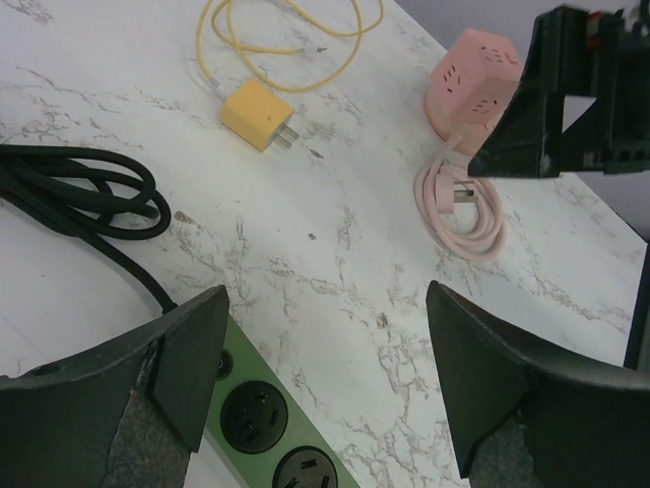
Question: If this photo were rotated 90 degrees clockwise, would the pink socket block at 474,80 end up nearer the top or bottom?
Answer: Bottom.

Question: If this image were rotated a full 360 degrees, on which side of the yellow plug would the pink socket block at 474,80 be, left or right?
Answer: Right.

